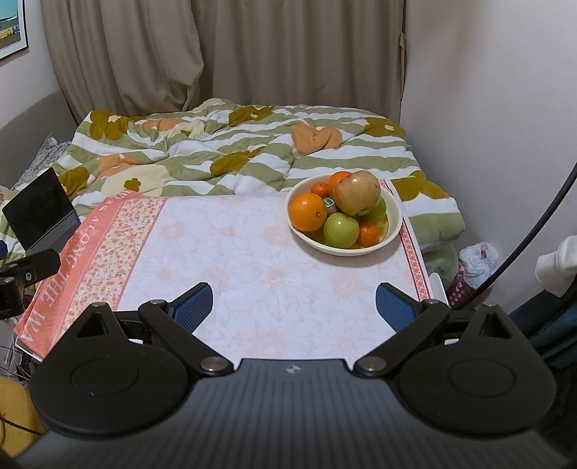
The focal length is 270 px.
Depth order question: does the plastic bag near (476,260) come after the cream bowl near (393,231) going away from the camera?
Yes
Estimate how far from the lens the pink floral cloth near (252,260) is. [mm]
Around 411 mm
what depth is pixel (309,45) at
[mm]
Around 1234 mm
How far is pixel (222,89) located from the cream bowl near (393,231)? [mm]
Around 1393 mm
